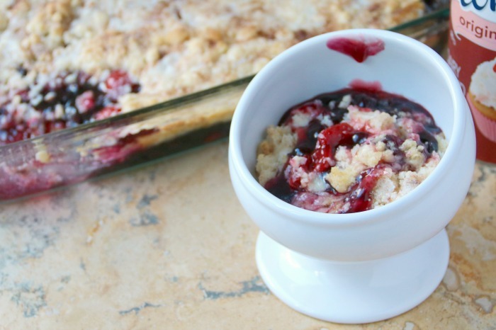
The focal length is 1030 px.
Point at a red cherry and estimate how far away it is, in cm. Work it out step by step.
Location: (330, 145)
Opposite edges: (314, 168), (346, 123)
Size in the image = √((346 - 314)² + (168 - 123)²) = 55 px
Real size ≈ 2.3 cm
Distance from the camera = focal length × real size / size in the image = 1030 × 2.3 / 55 = 43.1 cm
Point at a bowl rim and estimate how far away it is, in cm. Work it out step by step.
Location: (369, 213)
Opposite edges: (233, 168), (465, 100)
Size in the image = √((465 - 233)² + (168 - 100)²) = 242 px
Real size ≈ 9.4 cm
Distance from the camera = focal length × real size / size in the image = 1030 × 9.4 / 242 = 40.0 cm
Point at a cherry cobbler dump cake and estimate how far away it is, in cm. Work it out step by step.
Location: (350, 151)
Opposite edges: (256, 166), (443, 135)
Size in the image = √((443 - 256)² + (166 - 135)²) = 190 px
Real size ≈ 7.8 cm
Distance from the camera = focal length × real size / size in the image = 1030 × 7.8 / 190 = 42.3 cm
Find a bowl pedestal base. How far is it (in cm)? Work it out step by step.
Location: (353, 280)
Opposite edges: (263, 280), (441, 280)
Size in the image = 441 - 263 = 178 px
Real size ≈ 7.5 cm
Distance from the camera = focal length × real size / size in the image = 1030 × 7.5 / 178 = 43.4 cm
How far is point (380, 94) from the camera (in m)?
0.452
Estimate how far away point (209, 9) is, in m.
0.558
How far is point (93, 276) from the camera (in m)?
0.475
